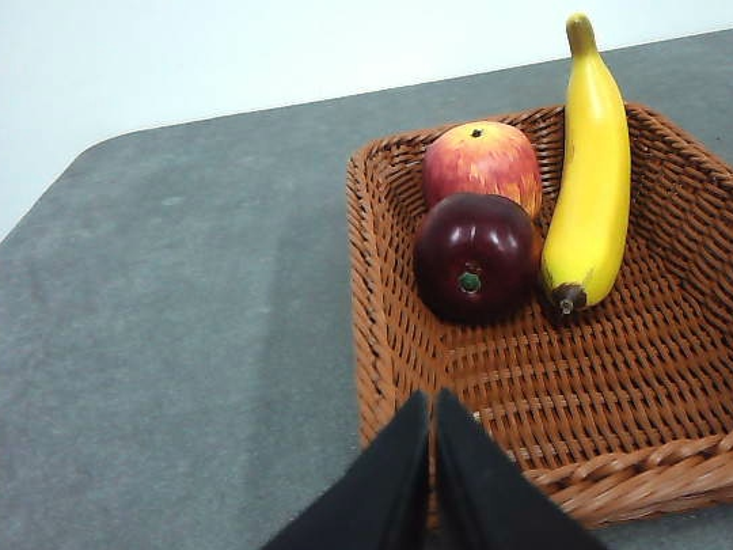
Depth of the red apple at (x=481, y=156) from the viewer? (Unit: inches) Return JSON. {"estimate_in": 13.3}
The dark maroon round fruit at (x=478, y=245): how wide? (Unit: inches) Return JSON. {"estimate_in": 2.4}
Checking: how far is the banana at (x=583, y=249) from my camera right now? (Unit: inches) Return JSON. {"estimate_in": 11.4}
